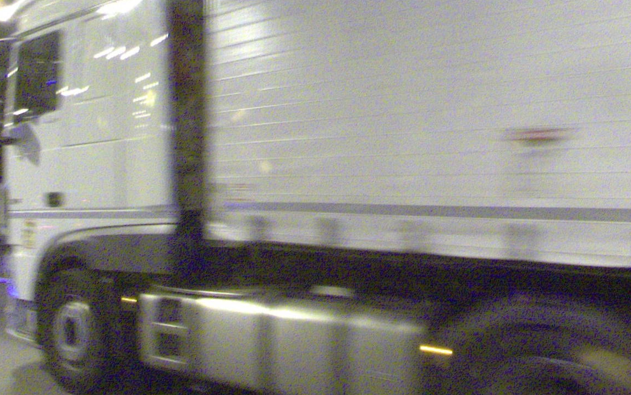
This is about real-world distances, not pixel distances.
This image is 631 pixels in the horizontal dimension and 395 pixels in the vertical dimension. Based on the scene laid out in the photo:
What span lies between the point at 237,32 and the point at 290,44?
0.52m

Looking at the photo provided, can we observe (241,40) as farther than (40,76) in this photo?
No

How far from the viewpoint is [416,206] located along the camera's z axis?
2.51m

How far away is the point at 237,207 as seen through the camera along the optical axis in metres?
3.45

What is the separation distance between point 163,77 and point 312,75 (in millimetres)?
1353

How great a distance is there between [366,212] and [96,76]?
8.95 ft

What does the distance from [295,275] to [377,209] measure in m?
1.51

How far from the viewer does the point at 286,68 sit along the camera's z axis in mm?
4175

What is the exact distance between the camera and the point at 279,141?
164 inches

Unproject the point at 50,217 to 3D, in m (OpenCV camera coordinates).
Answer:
(-2.22, 0.16, 4.91)

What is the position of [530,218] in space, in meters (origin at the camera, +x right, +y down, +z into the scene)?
(0.90, 0.08, 2.17)

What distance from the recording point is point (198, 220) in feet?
11.8

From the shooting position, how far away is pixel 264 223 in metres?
3.76

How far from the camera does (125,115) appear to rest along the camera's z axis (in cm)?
419

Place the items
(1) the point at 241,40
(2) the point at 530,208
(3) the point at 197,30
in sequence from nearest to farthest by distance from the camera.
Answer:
(2) the point at 530,208 → (1) the point at 241,40 → (3) the point at 197,30

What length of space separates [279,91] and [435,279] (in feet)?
6.01

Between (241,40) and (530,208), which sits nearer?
(530,208)

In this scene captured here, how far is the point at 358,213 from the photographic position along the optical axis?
109 inches

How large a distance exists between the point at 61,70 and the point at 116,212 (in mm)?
1432

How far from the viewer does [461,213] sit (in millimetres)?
2345

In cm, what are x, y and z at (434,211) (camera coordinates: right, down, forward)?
(55, 6, 244)

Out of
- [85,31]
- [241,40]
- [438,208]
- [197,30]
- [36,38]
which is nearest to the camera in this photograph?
[438,208]
